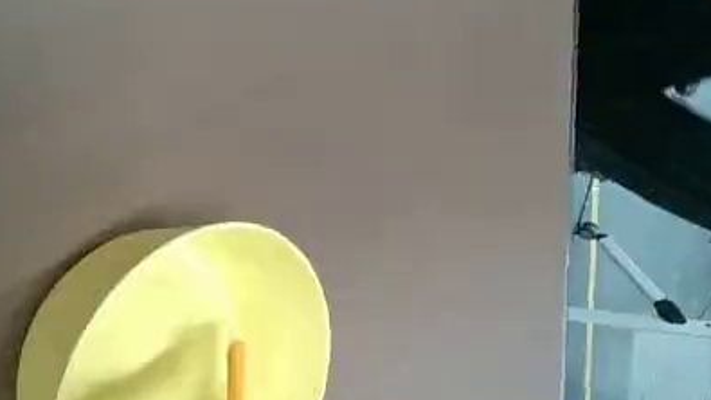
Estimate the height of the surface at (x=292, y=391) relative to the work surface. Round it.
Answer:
0.04 metres
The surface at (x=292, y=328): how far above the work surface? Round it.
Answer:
0.03 metres
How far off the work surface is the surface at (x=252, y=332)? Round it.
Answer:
0.02 metres
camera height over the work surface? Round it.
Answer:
0.20 metres
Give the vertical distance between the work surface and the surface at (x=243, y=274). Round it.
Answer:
0.02 metres
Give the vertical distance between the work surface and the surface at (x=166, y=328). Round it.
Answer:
0.00 metres
